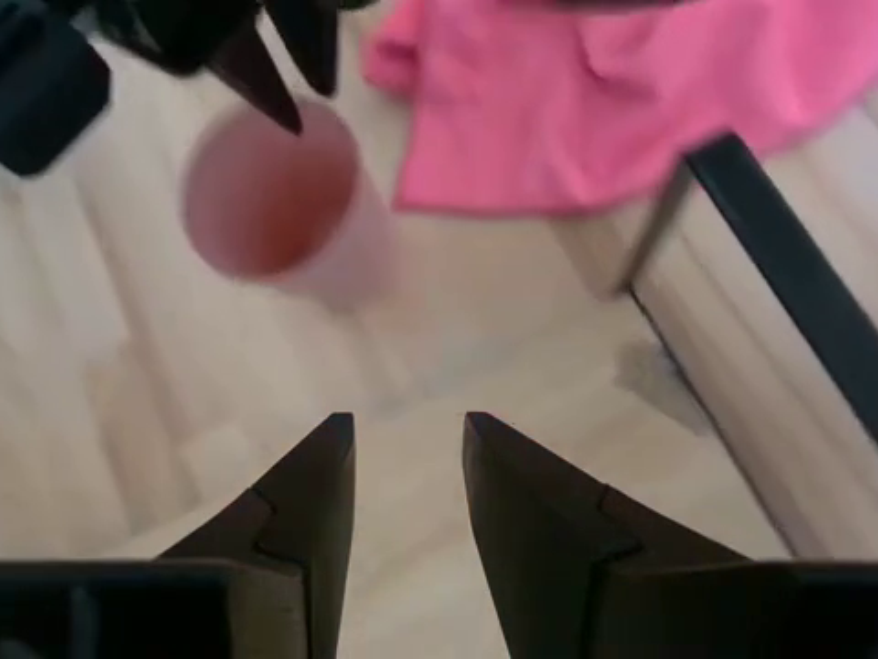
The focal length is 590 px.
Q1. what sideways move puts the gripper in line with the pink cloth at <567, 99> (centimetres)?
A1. right 9.5 cm

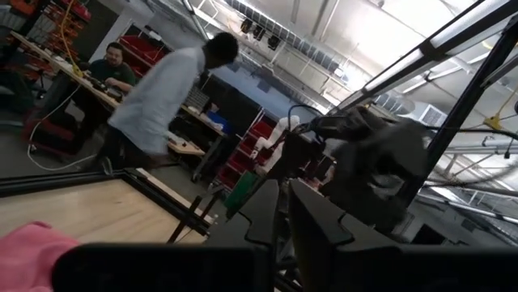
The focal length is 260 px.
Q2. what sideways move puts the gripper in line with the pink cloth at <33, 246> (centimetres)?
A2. left 32.6 cm

